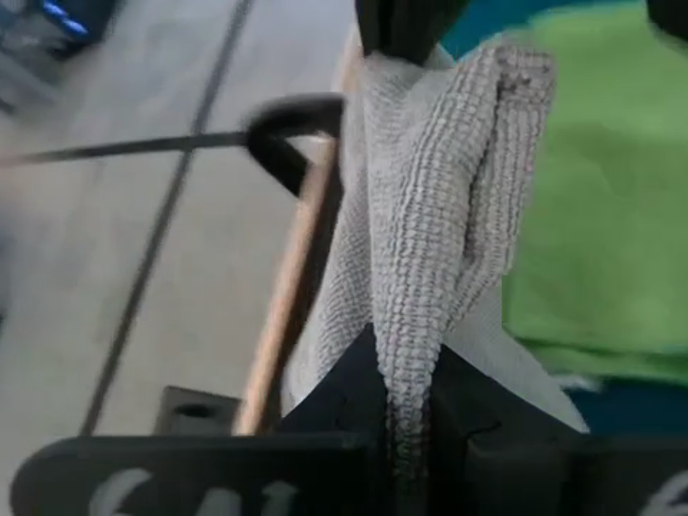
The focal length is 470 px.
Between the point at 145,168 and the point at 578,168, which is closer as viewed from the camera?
the point at 578,168

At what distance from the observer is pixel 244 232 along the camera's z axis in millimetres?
1572

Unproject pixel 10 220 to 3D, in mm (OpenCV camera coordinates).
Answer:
(-1763, -200, 2440)

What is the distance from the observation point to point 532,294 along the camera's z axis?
0.698ft

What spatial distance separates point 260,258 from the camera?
149.5cm

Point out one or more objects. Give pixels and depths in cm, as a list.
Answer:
- green towel [641, 215]: 20.3 cm
- grey towel [406, 376]: 7.8 cm

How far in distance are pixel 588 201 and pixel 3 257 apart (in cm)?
281.1

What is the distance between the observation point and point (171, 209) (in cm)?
181.1

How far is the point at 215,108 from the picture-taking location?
1.918 metres

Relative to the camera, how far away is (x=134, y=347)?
5.361 ft

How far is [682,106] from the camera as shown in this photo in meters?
0.209

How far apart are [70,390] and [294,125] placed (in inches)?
71.48

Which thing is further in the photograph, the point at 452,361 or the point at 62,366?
the point at 62,366

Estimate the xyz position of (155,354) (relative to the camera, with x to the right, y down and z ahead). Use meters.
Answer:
(-0.640, 0.329, 1.570)

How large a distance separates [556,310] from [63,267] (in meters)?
2.271

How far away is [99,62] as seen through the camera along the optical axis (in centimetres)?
259.7

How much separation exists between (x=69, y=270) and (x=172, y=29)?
1288 mm

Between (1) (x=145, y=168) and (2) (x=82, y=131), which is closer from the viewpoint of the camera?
(1) (x=145, y=168)
